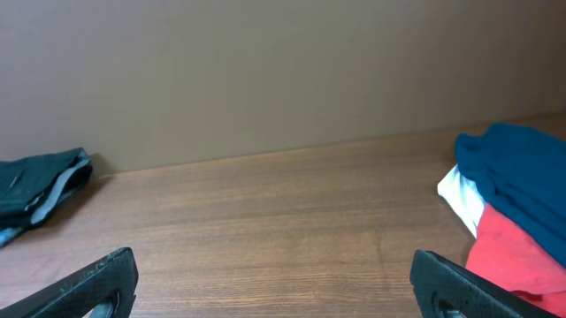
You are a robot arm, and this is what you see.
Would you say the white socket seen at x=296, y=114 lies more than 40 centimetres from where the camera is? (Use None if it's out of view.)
None
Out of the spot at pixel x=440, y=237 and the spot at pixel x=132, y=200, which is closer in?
Measured from the camera, the closer of the spot at pixel x=440, y=237 and the spot at pixel x=132, y=200 is the spot at pixel x=440, y=237.
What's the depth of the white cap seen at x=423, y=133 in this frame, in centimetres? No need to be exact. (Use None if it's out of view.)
None
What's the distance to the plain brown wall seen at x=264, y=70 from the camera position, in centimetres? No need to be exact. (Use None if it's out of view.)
Relative to the camera, the plain brown wall seen at x=264, y=70 sits at a depth of 54 centimetres.
